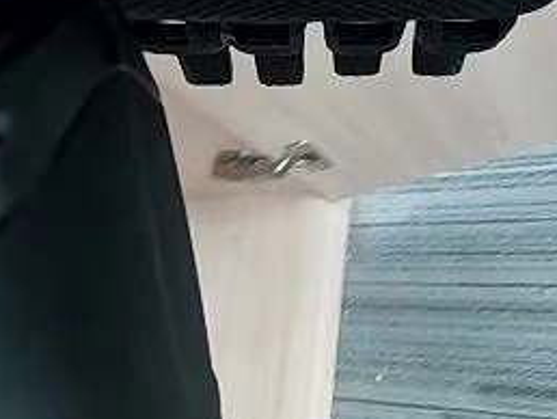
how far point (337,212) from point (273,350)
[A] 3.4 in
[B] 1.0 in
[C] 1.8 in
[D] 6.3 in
[D] 6.3 in
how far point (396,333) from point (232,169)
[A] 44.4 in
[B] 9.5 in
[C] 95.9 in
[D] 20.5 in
[B] 9.5 in
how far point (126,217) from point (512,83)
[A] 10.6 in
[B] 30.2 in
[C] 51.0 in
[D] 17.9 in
[D] 17.9 in
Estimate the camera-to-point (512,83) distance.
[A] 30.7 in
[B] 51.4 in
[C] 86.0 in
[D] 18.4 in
[D] 18.4 in
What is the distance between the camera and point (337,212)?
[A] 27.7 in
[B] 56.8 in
[A] 27.7 in
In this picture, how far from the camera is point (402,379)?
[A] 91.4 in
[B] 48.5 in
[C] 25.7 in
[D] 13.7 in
[C] 25.7 in
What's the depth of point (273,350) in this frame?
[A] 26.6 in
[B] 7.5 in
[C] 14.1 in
[A] 26.6 in
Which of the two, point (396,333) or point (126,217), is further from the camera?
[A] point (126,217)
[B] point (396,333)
[B] point (396,333)
